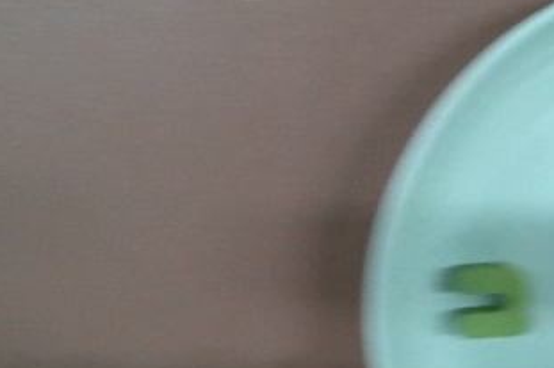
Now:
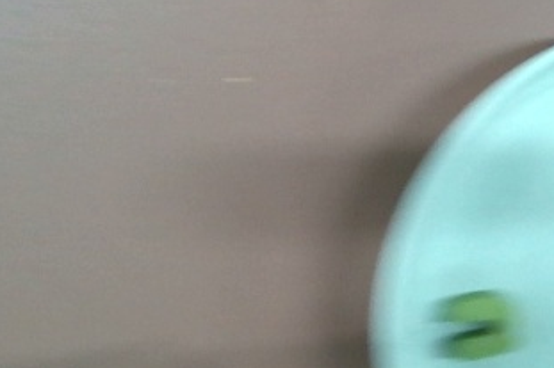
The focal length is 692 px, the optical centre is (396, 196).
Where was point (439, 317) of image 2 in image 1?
[441, 286]
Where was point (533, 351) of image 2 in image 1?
[550, 342]
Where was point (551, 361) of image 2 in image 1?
out of view
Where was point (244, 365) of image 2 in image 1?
[230, 323]
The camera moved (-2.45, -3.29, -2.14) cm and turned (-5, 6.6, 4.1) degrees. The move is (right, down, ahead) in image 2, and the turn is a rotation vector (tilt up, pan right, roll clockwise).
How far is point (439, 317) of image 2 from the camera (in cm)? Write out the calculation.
Same point in image 1: (441, 286)
Lens distortion: small
With the camera's turn undone = (441, 286) rotated by (5, -6.6, -4.1) degrees = (365, 224)
Parallax in y = 224 - 317 = -93 px
Pixels from centre = 224 - 196 = 28 px
Depth = (focal length × move down - pixels from centre × move ahead) / parallax = (692 × (-3.29) - 28 × (-2.14)) / (-93) = (-2276.68 - (-59.92)) / (-93) = -2216.76 / (-93) = 23.8 cm
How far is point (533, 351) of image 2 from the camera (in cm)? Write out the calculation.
Same point in image 1: (550, 342)
Lens distortion: small
With the camera's turn undone = (550, 342) rotated by (5, -6.6, -4.1) degrees = (474, 270)
Parallax in y = 270 - 351 = -81 px
Pixels from centre = 270 - 196 = 74 px
Depth = (focal length × move down - pixels from centre × move ahead) / parallax = (692 × (-3.29) - 74 × (-2.14)) / (-81) = (-2276.68 - (-158.36)) / (-81) = -2118.32 / (-81) = 26.2 cm
